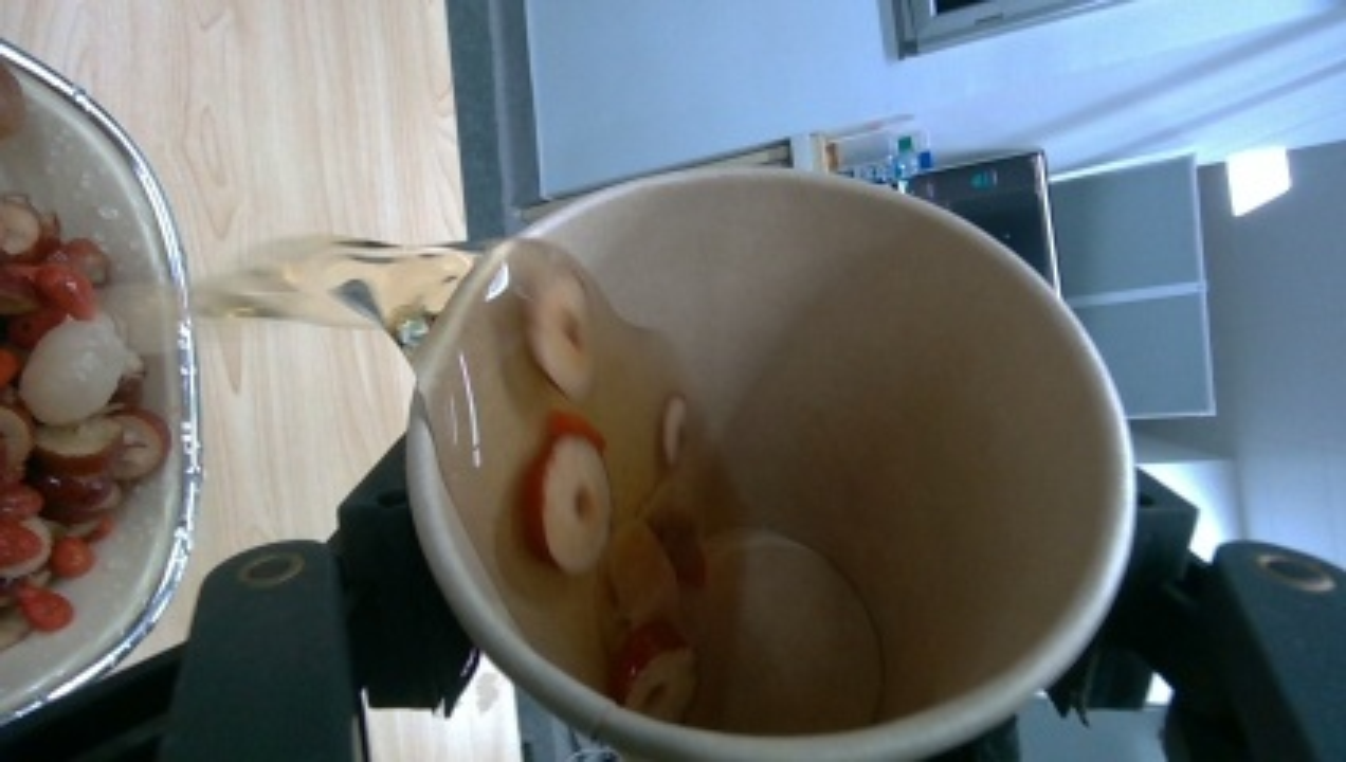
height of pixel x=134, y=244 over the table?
12.3 centimetres.
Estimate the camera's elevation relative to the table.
29.9 centimetres.
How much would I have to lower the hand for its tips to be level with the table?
26.7 centimetres.
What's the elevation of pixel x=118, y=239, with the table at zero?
12.0 centimetres.
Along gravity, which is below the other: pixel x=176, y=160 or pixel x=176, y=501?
Pixel x=176, y=160.
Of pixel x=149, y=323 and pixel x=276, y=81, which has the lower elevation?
Pixel x=276, y=81.
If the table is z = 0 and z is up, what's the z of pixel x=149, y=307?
12.4 centimetres.
